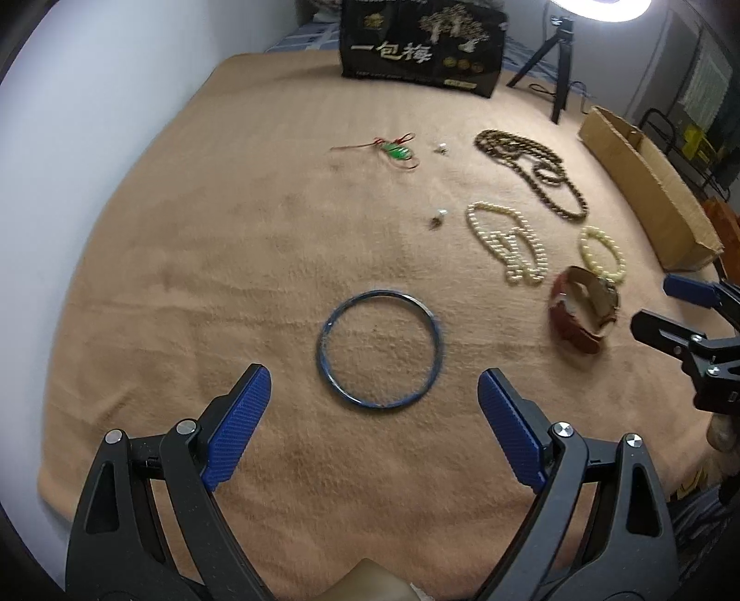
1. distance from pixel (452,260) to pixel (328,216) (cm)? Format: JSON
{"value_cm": 9.2}
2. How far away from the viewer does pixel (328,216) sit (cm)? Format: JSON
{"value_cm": 19.7}
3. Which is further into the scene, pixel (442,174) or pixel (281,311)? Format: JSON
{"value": "pixel (442,174)"}
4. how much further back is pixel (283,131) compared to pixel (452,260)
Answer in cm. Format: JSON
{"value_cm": 6.6}
